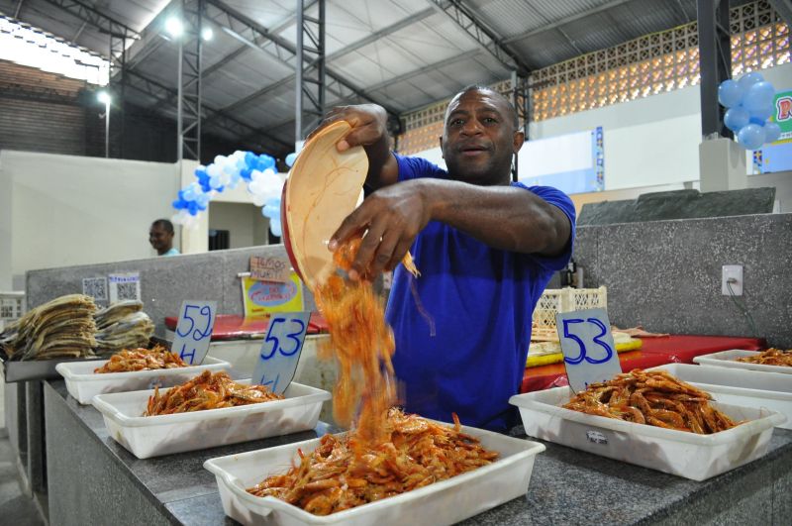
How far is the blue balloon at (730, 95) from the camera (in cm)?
556.6
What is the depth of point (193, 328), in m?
2.039
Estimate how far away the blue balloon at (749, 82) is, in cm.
554.3
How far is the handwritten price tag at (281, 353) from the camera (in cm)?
155.2
